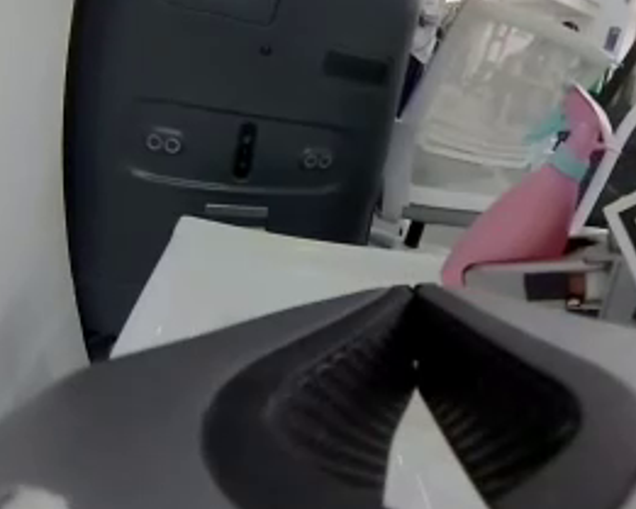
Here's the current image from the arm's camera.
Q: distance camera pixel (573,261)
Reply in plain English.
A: That's 212 millimetres.
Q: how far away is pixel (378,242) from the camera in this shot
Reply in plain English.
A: I'd say 1240 millimetres.
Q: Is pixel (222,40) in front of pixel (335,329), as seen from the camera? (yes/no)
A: No
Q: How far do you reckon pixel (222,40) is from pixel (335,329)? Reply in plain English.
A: 471 millimetres or so.
